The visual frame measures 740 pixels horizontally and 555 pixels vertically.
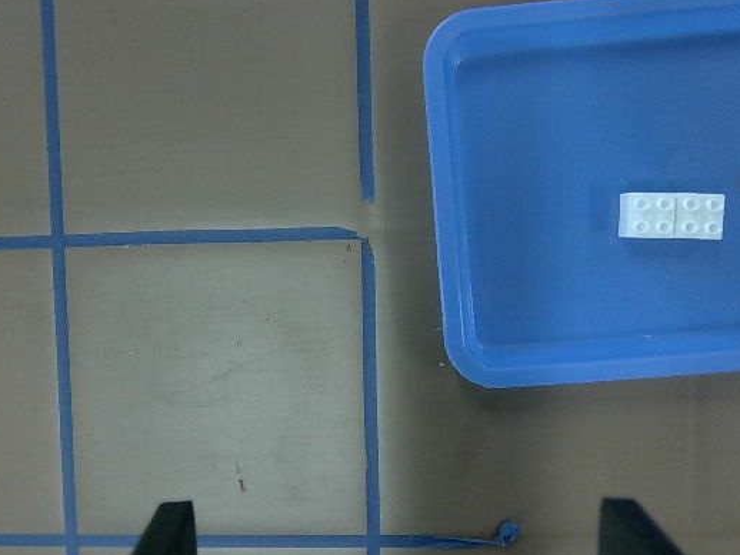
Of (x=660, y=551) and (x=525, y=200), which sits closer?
(x=660, y=551)

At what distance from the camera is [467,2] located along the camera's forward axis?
488 millimetres

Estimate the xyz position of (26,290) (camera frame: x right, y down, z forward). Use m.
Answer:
(-0.270, 0.010, 0.512)

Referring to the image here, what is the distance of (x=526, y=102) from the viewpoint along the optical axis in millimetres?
490

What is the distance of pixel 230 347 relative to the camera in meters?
0.510

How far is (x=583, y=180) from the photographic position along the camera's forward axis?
1.619 feet

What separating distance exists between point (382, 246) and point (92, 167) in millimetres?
232

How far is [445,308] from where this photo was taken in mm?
472

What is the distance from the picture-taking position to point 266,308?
19.98 inches

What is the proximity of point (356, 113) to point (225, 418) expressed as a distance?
0.256 metres

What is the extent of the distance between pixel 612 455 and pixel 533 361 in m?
0.101

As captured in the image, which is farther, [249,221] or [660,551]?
[249,221]

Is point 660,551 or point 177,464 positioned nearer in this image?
point 660,551

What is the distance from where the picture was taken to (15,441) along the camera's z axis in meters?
0.521

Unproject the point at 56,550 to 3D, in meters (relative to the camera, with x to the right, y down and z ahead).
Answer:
(-0.251, 0.219, 0.525)

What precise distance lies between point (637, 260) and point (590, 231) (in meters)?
0.041

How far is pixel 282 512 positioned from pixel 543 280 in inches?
10.62

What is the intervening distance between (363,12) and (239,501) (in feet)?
1.270

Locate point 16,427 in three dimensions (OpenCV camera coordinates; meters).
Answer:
(-0.281, 0.120, 0.520)

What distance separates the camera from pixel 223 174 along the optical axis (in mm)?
502

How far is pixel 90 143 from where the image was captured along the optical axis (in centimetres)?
50.3
